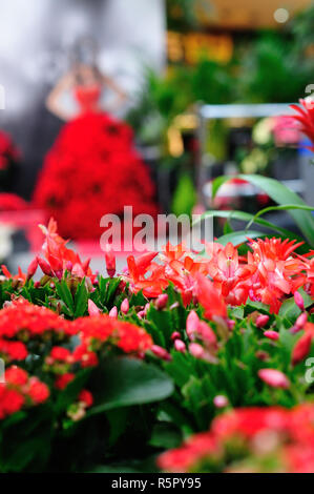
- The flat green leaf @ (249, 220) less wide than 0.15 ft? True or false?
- True
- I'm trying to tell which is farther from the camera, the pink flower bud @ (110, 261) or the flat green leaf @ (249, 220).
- The flat green leaf
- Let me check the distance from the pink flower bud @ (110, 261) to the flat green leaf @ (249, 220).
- 1.2 ft
